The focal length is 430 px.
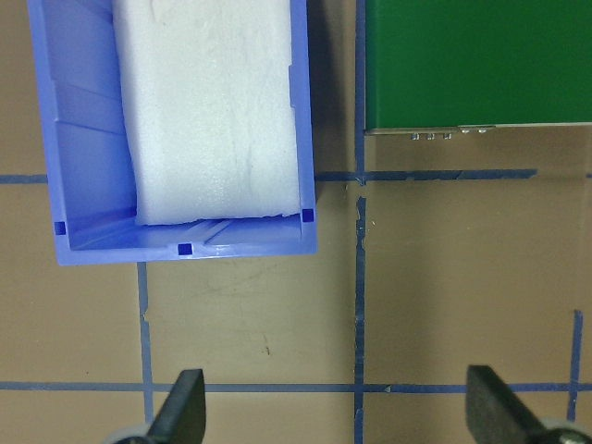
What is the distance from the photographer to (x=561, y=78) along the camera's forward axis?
36.6 centimetres

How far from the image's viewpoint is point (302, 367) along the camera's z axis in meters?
0.479

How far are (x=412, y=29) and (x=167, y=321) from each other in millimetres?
382

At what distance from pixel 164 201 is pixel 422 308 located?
29.5cm

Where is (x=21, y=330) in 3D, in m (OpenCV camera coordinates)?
(-0.311, 0.120, 0.480)

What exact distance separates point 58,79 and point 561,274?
511 mm

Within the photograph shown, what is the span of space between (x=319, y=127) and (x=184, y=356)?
293mm

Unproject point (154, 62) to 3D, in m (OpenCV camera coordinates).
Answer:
(-0.137, -0.154, 0.409)

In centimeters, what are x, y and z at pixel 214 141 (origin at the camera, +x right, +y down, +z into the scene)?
(-8.2, -8.0, 41.6)

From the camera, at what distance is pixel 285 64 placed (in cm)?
40.8

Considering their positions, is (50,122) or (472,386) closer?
(472,386)

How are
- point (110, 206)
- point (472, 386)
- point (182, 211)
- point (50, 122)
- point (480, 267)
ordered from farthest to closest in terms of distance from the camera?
point (480, 267) → point (182, 211) → point (110, 206) → point (50, 122) → point (472, 386)

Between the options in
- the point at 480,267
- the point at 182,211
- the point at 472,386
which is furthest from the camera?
the point at 480,267

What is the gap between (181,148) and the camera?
1.368 feet

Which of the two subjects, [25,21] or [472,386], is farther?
[25,21]

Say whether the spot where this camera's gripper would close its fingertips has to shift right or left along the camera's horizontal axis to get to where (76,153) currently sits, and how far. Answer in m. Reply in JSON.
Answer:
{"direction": "left", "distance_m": 0.188}

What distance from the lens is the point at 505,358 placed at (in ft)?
1.557

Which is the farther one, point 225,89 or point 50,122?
point 225,89

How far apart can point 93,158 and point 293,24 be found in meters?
0.201

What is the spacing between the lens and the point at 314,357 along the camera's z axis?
47.8 centimetres

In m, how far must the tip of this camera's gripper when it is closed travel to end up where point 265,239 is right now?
0.187

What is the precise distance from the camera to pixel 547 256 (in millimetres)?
459

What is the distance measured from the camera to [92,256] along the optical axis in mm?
325

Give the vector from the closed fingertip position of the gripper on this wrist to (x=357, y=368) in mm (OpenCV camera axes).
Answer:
(53, 104, 318)

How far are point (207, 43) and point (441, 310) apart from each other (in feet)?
1.198

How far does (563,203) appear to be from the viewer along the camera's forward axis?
17.78 inches

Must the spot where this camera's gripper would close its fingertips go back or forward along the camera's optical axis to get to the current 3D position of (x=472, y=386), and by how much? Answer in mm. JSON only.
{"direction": "back", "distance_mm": 21}
